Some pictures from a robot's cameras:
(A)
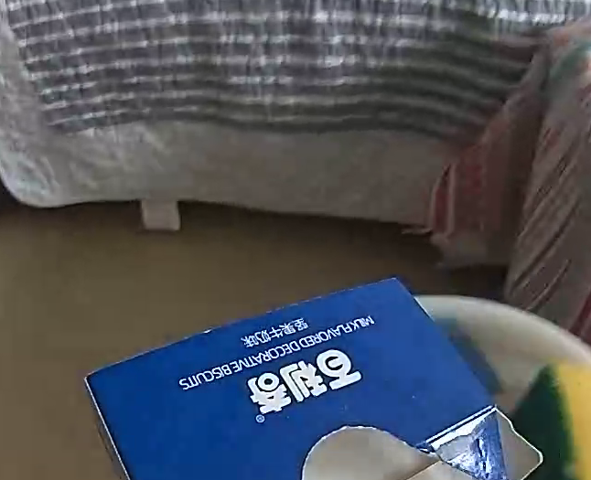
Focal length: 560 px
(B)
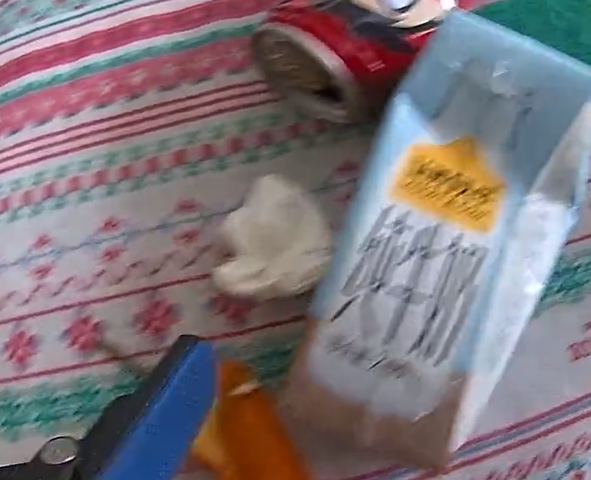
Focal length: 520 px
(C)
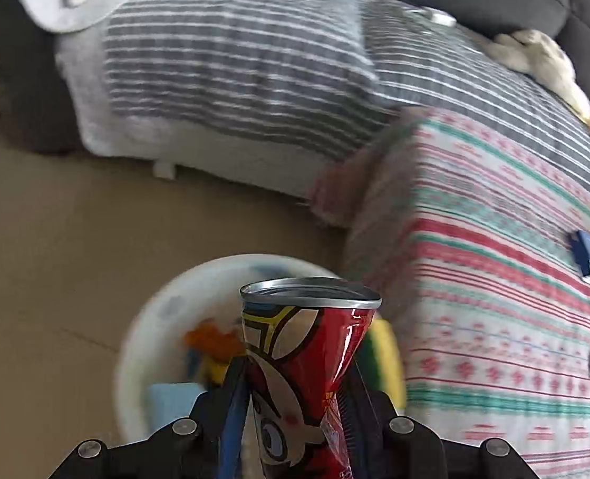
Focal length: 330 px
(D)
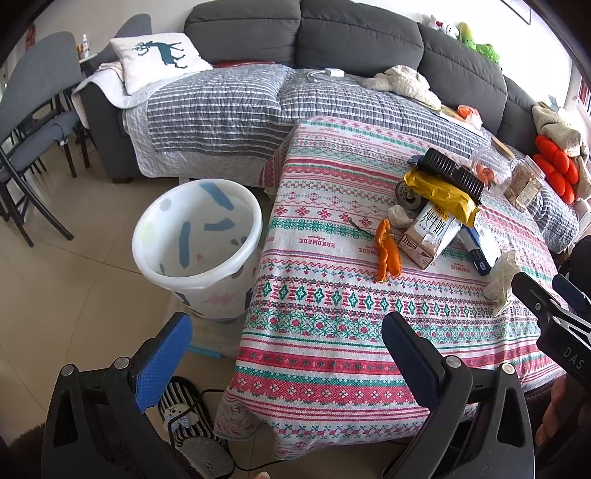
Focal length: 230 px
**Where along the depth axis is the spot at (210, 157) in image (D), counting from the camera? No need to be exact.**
It's about 63 cm away.

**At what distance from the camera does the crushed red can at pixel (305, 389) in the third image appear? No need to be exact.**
Roughly 9 cm from the viewpoint.

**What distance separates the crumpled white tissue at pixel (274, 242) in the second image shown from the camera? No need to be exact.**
Maybe 16 cm.

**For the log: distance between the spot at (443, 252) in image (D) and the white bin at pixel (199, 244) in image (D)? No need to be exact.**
I'd say 42 cm.

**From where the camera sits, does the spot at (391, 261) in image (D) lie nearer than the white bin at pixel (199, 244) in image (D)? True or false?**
true

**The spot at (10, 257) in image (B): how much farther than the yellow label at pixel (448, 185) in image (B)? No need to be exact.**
I'd say 6 cm.

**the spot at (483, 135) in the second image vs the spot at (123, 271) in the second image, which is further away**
The spot at (123, 271) in the second image lies farther out.

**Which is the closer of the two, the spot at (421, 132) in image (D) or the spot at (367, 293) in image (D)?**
That would be the spot at (367, 293) in image (D).

